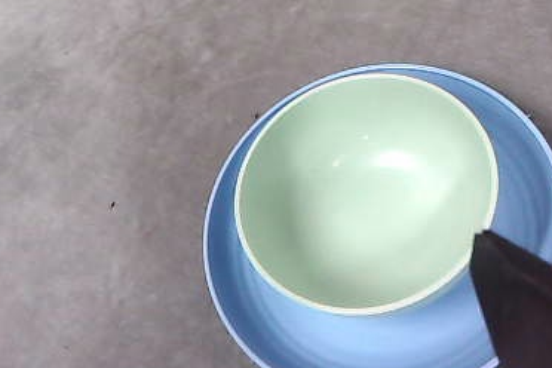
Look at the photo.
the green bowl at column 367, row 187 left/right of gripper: right
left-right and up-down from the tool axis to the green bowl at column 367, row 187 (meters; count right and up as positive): (+0.086, -0.129)
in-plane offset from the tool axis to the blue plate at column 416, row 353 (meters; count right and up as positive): (+0.095, -0.173)
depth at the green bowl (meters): 0.406
